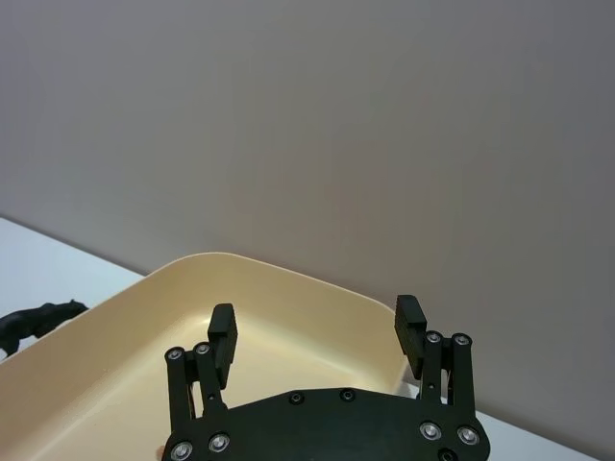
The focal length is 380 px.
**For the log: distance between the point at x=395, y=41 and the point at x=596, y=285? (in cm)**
21.5cm

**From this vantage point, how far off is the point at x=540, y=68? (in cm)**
Approximately 22.3cm.

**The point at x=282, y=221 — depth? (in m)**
Around 0.360m.

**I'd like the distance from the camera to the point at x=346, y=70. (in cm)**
About 27.5cm.

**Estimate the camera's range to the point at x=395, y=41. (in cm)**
Around 25.3cm.

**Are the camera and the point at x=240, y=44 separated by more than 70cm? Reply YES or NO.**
NO.

